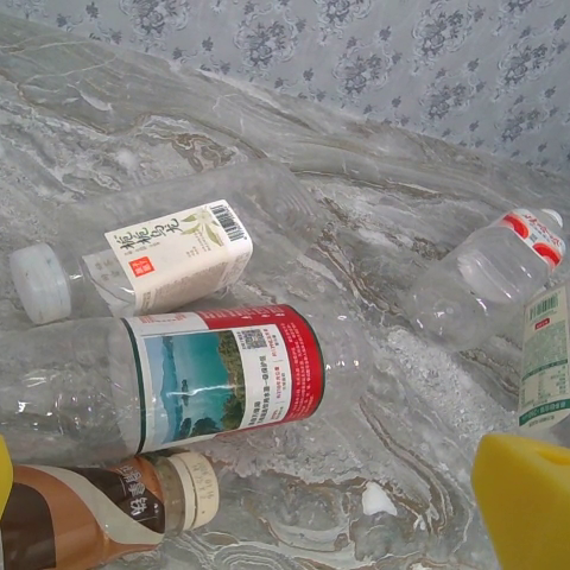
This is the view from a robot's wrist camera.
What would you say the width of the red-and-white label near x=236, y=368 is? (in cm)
5.6 cm.
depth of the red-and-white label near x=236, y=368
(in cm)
20.8 cm.
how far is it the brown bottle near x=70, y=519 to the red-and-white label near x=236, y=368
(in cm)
8.7 cm.
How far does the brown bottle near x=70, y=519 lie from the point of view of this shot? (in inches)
6.5 in.
